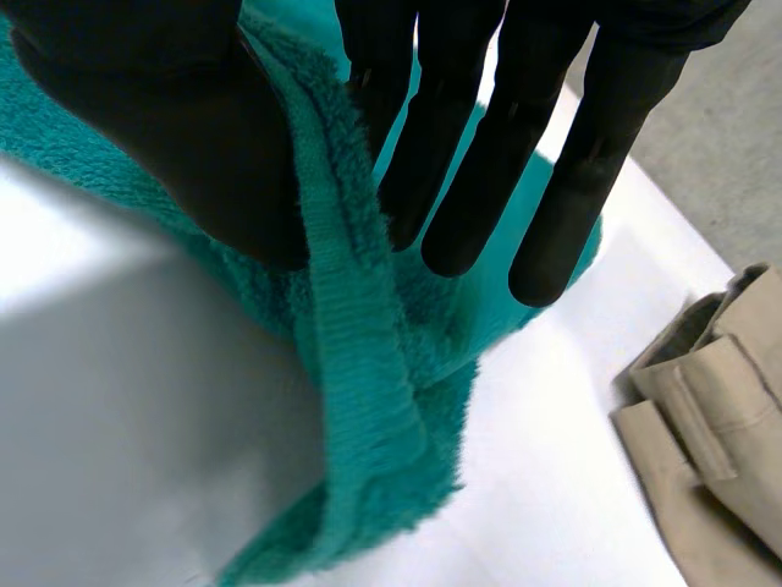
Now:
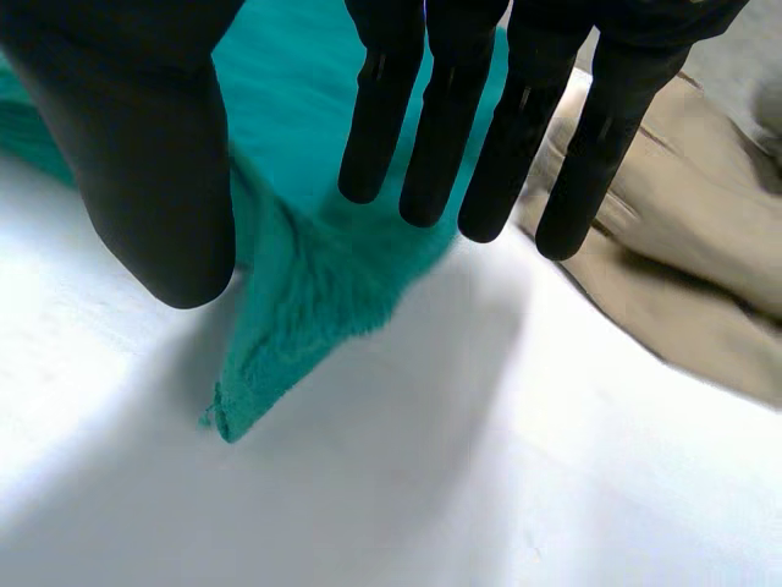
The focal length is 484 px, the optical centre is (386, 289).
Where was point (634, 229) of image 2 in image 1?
[727, 483]
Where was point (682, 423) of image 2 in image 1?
out of view
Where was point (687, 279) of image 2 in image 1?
[757, 545]
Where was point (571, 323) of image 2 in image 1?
[639, 555]
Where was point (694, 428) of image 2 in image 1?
out of view
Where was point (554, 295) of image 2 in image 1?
[631, 518]
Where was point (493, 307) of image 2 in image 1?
[578, 520]
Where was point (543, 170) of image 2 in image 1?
[658, 385]
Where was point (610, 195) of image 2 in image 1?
[716, 442]
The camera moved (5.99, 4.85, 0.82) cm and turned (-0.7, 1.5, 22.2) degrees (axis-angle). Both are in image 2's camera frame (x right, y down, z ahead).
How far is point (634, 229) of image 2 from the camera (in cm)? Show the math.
Same point in image 1: (727, 483)
Lens distortion: small
With the camera's turn undone = (727, 483) rotated by (0.7, -1.5, -22.2) degrees = (753, 335)
Parallax in x = 753 − 634 = 119 px
Pixels from centre = 753 − 386 = 367 px
Depth = (focal length × move right − pixels from centre × move ahead) / parallax = (484 × 5.99 − 367 × 0.82) / 119 = (2899.16 − 300.94) / 119 = 2598.22 / 119 = 21.8 cm
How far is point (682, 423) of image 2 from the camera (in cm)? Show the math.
Same point in image 1: out of view, so can't triangulate
Depth by eye ≈ 18.6 cm
